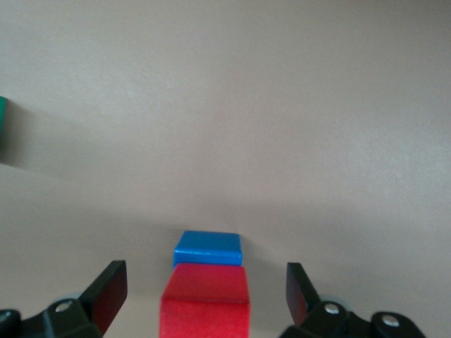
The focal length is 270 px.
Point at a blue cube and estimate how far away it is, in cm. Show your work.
Pixel: (208, 248)
Opposite edges: (174, 250), (241, 247)
Size in the image = √((241 − 174)² + (250 − 247)²) = 67 px
Actual size ≈ 5.0 cm
Depth = focal length × actual size / size in the image = 270 × 5.0 / 67 = 20.1 cm
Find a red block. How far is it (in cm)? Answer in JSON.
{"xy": [205, 299], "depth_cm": 14.0}
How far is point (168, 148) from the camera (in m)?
0.238
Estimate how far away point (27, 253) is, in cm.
24.2
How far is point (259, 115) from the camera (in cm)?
23.7
